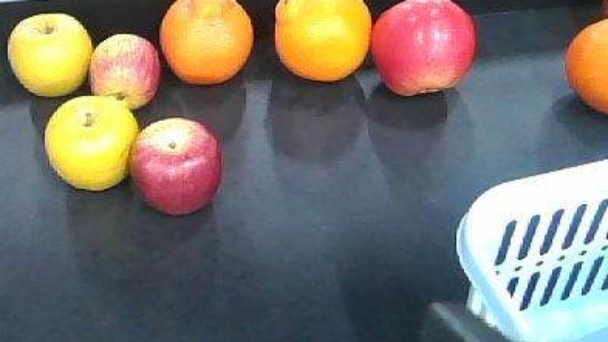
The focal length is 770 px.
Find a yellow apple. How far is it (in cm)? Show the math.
Pixel: (48, 45)
Endpoints: (50, 13), (50, 96)
Span in pixels = 96 - 13 = 83 px
Actual span ≈ 8.0 cm
Distance from the camera = focal length · actual span / span in pixels = 770 · 8.0 / 83 = 74.2 cm
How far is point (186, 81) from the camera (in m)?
0.745
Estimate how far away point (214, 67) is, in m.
0.718
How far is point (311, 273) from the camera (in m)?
0.602
